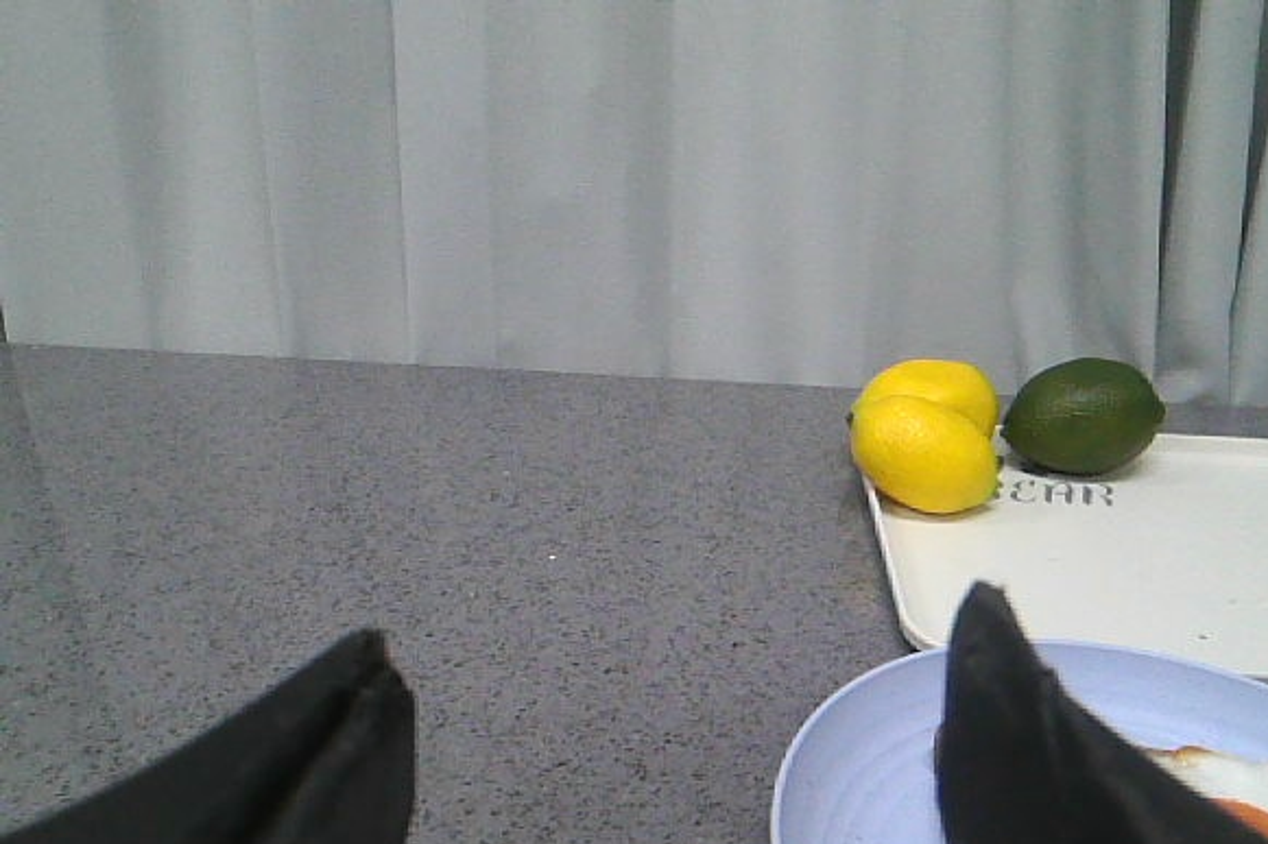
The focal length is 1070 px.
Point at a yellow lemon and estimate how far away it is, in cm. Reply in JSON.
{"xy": [919, 448], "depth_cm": 54.4}
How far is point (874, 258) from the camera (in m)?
0.729
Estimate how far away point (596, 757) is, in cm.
38.2
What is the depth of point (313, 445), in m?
0.630
